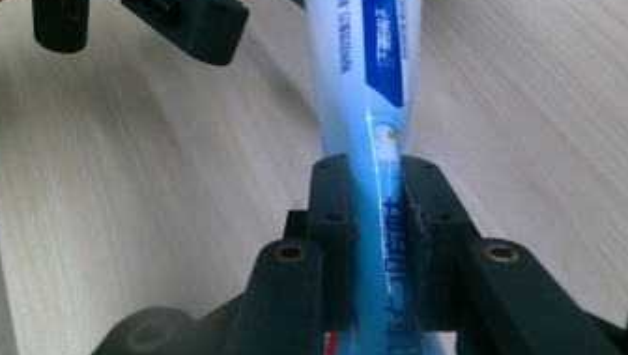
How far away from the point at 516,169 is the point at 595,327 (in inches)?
6.62

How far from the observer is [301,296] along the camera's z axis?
61 mm

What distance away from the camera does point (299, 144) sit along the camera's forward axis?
22.8 centimetres

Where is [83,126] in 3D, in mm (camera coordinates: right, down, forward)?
(-141, -32, 256)

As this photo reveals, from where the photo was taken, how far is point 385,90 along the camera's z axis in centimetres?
10.1

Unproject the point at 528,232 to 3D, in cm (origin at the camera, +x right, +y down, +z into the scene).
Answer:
(10.3, 2.7, 19.0)

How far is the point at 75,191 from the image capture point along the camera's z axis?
0.238 metres

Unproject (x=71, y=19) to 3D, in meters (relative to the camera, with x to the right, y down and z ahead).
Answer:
(-0.113, -0.074, 0.194)

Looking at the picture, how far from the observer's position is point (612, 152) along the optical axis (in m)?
0.199

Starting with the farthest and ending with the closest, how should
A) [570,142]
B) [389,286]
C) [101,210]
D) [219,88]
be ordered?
[219,88] → [101,210] → [570,142] → [389,286]

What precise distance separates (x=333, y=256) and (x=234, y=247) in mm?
141

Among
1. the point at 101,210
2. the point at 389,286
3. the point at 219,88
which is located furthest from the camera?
the point at 219,88

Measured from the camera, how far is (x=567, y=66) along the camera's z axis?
0.728 ft

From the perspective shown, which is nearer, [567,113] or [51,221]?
[567,113]

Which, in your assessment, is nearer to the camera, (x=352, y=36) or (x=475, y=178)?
(x=352, y=36)

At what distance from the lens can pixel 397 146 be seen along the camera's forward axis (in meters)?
0.097

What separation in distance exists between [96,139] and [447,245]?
237 mm

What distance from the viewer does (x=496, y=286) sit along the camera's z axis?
0.200 feet

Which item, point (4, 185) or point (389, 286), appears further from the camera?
point (4, 185)

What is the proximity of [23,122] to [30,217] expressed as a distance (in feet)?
0.225

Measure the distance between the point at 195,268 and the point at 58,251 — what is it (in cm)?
7.8

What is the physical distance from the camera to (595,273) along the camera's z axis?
0.587 feet

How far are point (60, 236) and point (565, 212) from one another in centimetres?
26.2
